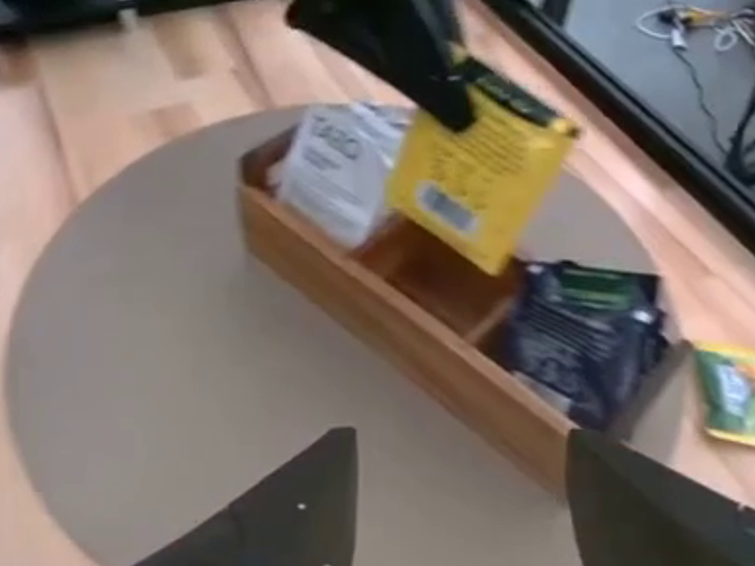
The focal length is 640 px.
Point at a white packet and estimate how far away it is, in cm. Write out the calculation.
Position in the image: (342, 166)
Edges: (319, 228), (349, 104)
Size in pixels = sqrt((349 - 319)^2 + (228 - 104)^2) = 128 px
Physical size ≈ 6.6 cm
Depth = focal length * physical size / size in pixels = 640 * 6.6 / 128 = 33.0 cm
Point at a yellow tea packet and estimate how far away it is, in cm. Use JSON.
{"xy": [478, 166], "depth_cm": 26.3}
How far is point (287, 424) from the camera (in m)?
0.32
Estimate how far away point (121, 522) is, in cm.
28.5
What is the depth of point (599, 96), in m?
0.51
